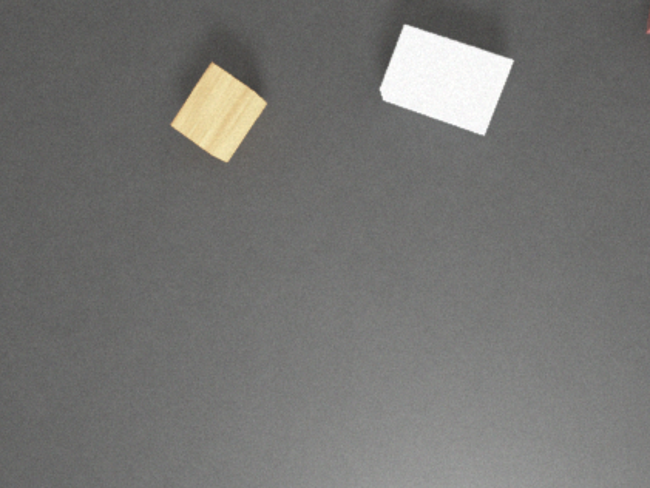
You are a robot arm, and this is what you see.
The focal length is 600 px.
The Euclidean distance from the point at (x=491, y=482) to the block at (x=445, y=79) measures 24.3 cm.
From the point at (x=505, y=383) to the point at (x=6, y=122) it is 37.5 cm.
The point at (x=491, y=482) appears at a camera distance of 36.0 cm.
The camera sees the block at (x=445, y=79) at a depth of 34.6 cm.
